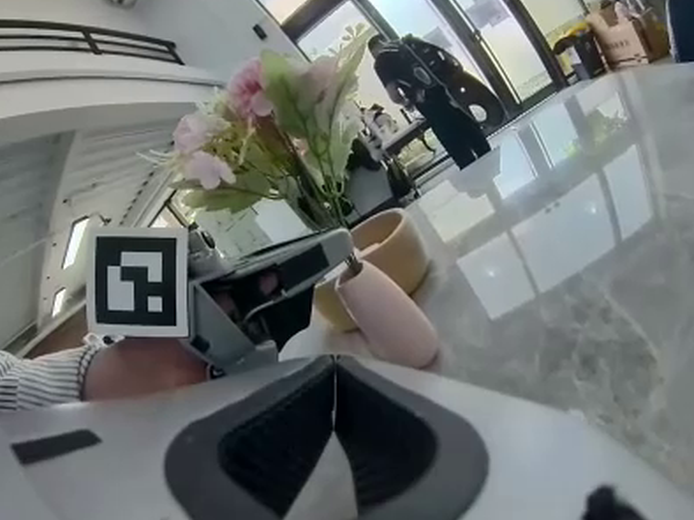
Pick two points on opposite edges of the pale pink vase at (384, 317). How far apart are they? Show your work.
Actual size: about 5.9 cm
Endpoints: (365, 337), (408, 294)
Size in the image = sqrt((408 - 365)^2 + (337 - 294)^2) = 61 px
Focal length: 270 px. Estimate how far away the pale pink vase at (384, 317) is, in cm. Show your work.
Depth = focal length * actual size / size in the image = 270 * 5.9 / 61 = 26.1 cm
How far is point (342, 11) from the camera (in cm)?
293.4
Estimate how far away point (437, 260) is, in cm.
41.6
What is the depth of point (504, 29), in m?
2.618
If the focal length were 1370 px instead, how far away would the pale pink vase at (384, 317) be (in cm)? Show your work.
Depth = focal length * actual size / size in the image = 1370 * 5.9 / 61 = 132.5 cm
